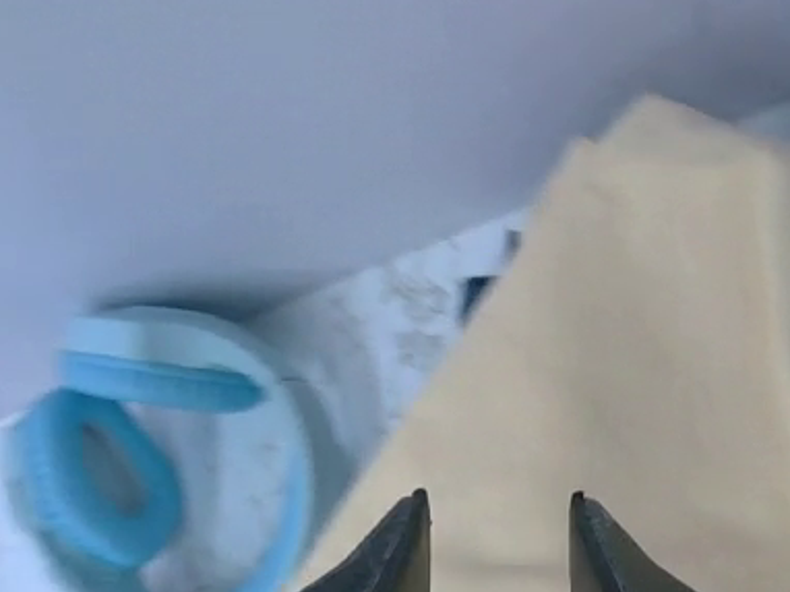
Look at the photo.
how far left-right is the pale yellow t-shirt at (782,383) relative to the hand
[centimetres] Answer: 8.3 cm right
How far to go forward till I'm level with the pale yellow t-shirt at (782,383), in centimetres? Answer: Approximately 7.8 cm
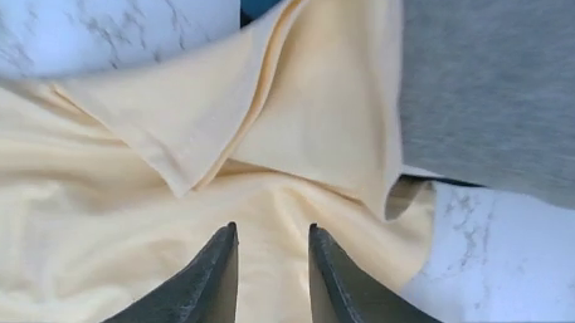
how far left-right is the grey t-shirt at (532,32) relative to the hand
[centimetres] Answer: 10.1 cm right
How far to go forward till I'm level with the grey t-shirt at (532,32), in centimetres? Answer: Approximately 8.3 cm
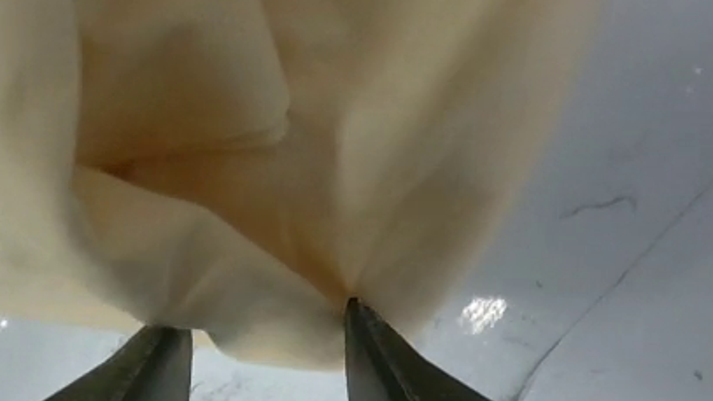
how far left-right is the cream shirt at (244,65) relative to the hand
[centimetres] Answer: 0.4 cm left
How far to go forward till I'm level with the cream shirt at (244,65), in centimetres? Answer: Approximately 2.6 cm
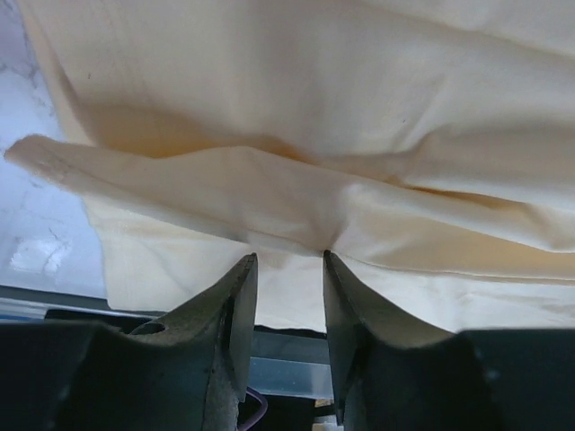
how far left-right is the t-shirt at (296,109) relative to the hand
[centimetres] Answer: 0.3 cm right
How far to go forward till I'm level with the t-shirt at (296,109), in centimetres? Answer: Approximately 1.6 cm
